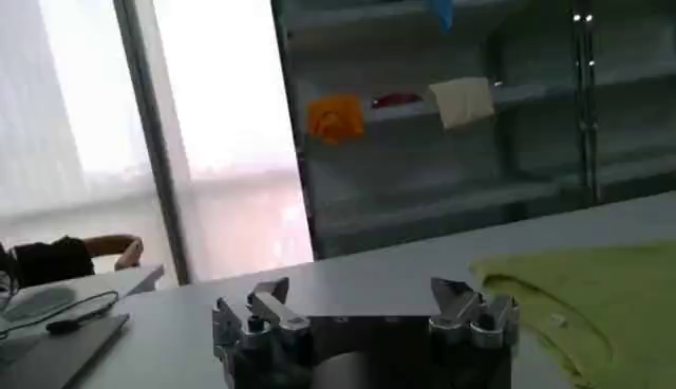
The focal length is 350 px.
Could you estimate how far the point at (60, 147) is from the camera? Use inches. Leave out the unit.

65.2

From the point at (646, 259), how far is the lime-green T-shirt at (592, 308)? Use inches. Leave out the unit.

6.4

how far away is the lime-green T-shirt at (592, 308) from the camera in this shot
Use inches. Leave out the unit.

13.8

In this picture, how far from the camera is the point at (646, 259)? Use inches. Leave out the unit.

17.2

